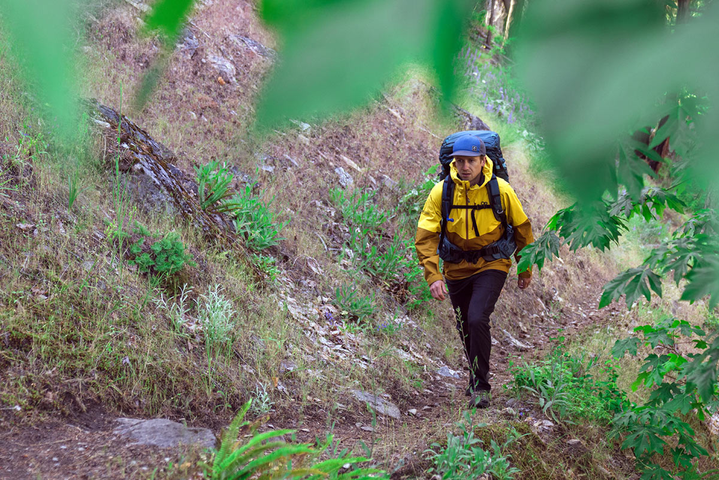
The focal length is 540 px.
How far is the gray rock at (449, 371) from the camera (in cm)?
553.1
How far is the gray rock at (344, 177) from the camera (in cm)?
773.8
